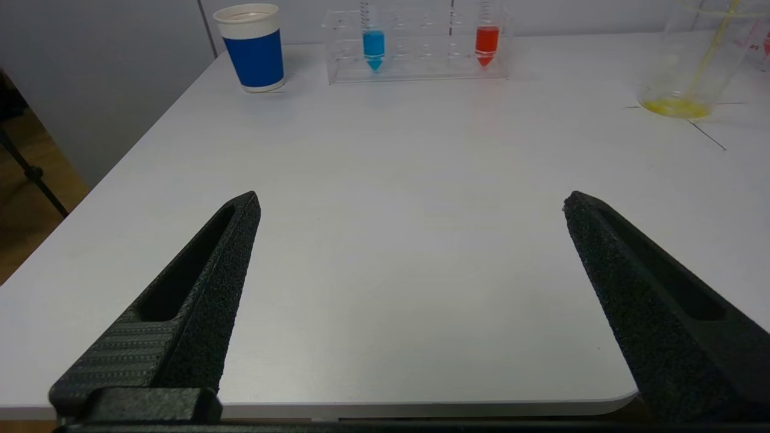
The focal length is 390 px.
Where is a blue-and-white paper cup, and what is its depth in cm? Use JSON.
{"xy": [247, 21], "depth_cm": 45.5}
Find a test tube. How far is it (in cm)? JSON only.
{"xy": [373, 33], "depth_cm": 50.3}
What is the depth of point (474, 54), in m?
0.524
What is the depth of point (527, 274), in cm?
27.0
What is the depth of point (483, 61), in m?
0.526
